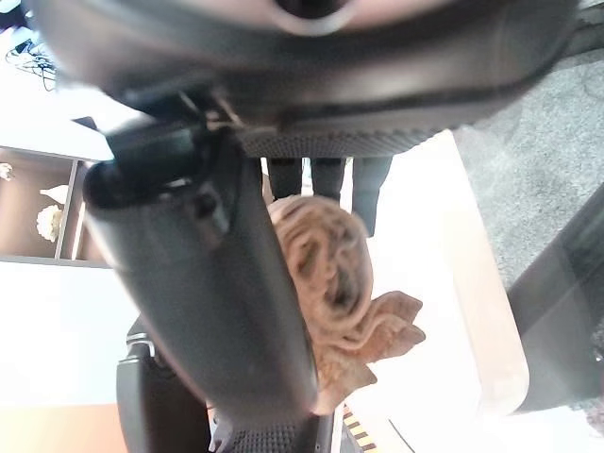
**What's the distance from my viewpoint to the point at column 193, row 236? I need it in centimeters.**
6.2 cm

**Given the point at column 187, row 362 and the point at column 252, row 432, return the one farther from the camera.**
The point at column 252, row 432

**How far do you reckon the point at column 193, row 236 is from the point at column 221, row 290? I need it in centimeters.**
1.7 cm

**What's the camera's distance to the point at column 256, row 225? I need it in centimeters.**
7.2 cm

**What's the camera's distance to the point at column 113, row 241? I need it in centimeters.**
6.0 cm

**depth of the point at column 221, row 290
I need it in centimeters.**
7.1 cm

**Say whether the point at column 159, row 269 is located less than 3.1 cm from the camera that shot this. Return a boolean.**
False

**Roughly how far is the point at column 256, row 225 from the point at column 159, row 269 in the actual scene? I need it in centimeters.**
2.4 cm

